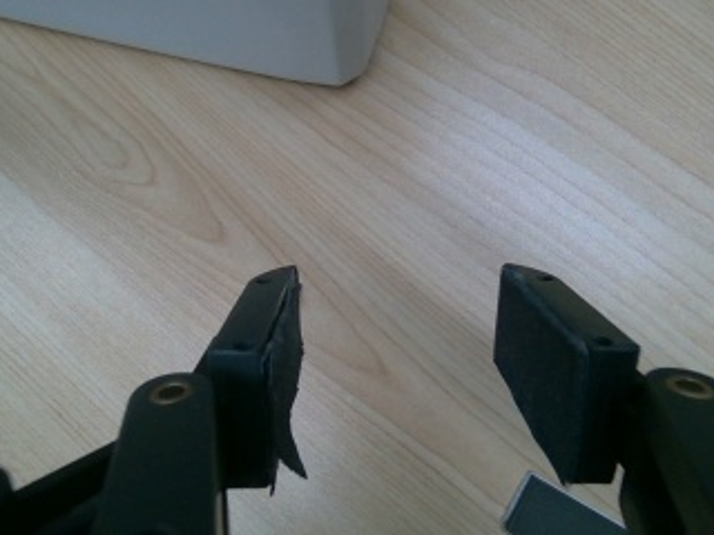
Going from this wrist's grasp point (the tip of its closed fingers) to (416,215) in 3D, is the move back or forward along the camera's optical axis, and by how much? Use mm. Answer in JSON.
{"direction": "forward", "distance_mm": 72}

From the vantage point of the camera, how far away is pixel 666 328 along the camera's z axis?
0.175m

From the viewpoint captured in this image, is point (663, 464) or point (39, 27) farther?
point (39, 27)

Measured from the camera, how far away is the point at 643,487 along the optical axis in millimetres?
67

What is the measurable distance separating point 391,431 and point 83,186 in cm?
15.2

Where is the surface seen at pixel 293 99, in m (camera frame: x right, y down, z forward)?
(-0.025, -0.067, 0.193)

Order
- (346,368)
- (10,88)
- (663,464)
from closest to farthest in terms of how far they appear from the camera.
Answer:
(663,464) < (346,368) < (10,88)

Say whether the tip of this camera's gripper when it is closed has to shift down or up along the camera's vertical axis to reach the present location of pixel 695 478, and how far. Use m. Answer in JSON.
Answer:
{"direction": "down", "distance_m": 0.017}

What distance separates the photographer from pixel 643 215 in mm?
181

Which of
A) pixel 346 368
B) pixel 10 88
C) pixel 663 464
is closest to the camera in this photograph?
pixel 663 464

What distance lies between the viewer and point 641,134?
0.186 meters

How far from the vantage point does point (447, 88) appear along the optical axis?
0.627 ft

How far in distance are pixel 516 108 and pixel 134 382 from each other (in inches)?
7.07

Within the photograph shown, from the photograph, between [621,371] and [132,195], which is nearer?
[621,371]

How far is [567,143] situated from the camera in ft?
0.611

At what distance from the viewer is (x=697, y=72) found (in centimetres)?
18.8

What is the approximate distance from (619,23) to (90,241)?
0.226m

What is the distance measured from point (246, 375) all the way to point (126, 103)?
0.551 feet

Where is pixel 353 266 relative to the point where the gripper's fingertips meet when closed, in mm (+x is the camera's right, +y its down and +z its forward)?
(-10, -7, 71)

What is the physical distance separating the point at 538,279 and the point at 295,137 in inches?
4.93

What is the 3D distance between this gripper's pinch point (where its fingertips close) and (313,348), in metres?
0.076

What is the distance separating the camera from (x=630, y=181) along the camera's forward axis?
0.183 meters

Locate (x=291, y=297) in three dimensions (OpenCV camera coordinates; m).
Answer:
(-0.013, 0.006, 0.096)

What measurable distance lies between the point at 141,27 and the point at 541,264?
0.559ft

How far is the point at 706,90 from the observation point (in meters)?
0.187

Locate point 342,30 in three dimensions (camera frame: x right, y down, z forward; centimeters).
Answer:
(-0.5, -7.5, 15.2)

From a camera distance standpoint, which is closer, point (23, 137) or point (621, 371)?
point (621, 371)
